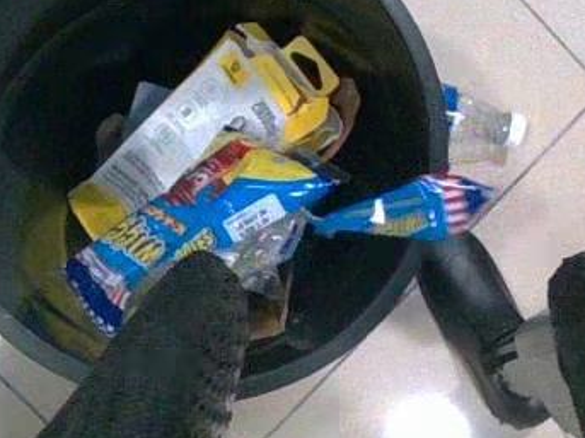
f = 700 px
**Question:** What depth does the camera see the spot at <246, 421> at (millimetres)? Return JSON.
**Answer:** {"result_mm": 576}

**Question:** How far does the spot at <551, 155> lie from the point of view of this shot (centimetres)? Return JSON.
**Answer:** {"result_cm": 61.4}

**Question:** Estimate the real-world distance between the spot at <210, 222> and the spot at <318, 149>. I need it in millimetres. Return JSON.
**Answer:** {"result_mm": 91}

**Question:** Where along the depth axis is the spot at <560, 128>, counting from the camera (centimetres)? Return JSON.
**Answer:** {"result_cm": 61.6}

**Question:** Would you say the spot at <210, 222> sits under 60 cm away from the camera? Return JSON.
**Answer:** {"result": true}

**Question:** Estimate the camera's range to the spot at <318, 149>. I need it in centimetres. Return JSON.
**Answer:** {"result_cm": 42.9}

